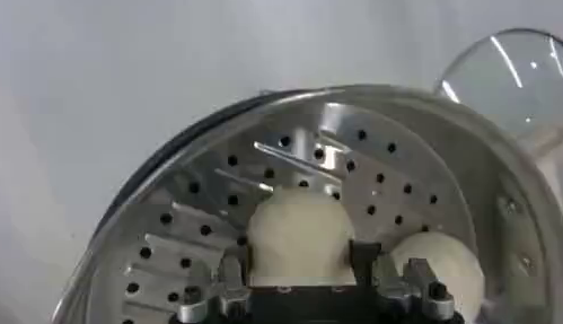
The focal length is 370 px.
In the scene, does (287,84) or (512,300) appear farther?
(287,84)

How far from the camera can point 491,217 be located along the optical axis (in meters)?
0.263

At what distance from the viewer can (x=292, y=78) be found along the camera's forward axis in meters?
0.383

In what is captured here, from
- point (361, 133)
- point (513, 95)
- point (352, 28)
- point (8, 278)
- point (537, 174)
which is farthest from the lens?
point (513, 95)

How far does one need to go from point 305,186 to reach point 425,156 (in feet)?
0.309

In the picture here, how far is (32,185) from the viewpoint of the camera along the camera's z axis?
32.7 centimetres

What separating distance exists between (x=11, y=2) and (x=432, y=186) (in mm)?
375

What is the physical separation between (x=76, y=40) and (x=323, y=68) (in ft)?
0.774

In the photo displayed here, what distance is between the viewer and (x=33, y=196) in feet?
1.076

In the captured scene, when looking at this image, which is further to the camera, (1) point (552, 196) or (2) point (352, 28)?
(2) point (352, 28)

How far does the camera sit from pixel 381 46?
0.408 metres

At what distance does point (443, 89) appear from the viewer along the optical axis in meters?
0.437

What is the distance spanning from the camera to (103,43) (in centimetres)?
33.2

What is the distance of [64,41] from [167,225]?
216 millimetres

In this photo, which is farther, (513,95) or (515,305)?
(513,95)

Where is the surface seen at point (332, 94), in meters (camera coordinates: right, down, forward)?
(0.023, -0.030, 0.165)

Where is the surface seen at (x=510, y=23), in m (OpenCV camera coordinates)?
(0.288, -0.174, 0.456)

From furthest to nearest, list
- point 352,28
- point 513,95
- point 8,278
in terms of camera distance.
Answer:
point 513,95 > point 352,28 > point 8,278

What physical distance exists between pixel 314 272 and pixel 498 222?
0.513 ft

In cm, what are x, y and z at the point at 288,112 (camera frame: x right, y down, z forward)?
(0.4, -3.1, 23.1)

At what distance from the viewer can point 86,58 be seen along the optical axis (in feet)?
1.080

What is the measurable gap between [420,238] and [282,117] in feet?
0.435

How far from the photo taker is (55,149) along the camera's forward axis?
1.080 ft
